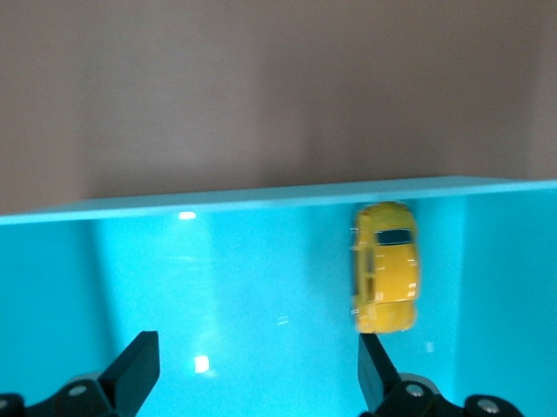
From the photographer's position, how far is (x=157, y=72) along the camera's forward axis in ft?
0.732

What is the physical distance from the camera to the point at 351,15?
222 mm

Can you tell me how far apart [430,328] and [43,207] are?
0.308 meters

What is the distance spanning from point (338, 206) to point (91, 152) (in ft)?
0.582

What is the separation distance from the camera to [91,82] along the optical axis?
222mm

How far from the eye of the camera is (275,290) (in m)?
0.256

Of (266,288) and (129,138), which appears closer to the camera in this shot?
(129,138)

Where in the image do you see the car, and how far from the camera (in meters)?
(385, 267), 0.213 meters

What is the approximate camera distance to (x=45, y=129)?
22.7 centimetres

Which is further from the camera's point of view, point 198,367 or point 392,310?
point 198,367

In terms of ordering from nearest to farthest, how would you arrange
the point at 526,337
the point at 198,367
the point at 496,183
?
the point at 496,183
the point at 526,337
the point at 198,367

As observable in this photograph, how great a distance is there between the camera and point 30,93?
0.727ft

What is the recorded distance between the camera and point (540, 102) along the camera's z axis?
24.2 cm

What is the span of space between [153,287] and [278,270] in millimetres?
93

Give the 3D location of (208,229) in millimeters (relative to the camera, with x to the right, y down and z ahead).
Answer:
(-52, 13, 243)

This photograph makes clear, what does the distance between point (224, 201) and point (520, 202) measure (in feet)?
0.591

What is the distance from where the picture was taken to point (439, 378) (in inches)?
11.15

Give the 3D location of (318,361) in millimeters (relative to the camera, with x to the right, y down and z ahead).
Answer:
(31, 121, 272)
